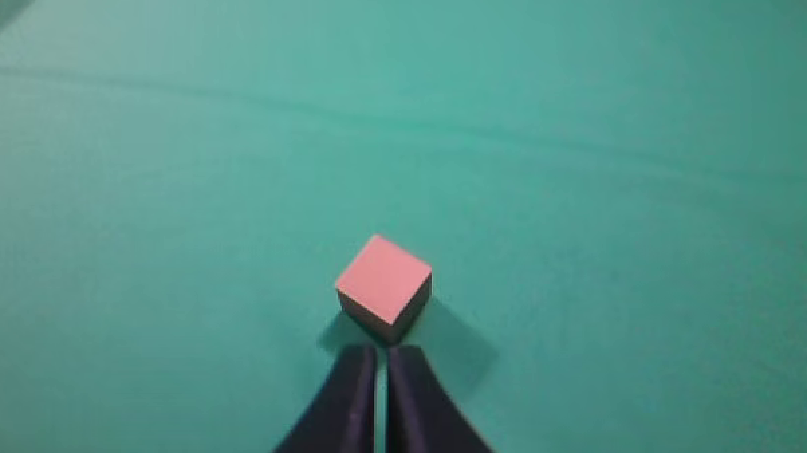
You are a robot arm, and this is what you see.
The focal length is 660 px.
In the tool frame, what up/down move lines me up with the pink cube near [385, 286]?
Shift 77 millimetres down.
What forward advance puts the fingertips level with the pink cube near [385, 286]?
138 millimetres more.
